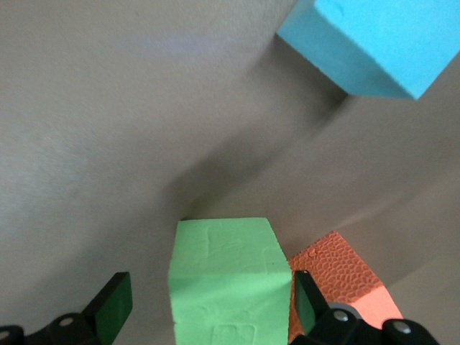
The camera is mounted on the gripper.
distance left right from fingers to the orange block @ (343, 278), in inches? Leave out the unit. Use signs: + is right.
3.0
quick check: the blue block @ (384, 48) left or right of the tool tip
right
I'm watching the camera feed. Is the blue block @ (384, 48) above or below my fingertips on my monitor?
above
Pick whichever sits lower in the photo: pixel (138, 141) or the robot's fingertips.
the robot's fingertips
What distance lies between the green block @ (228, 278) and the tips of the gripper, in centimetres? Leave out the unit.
4.0
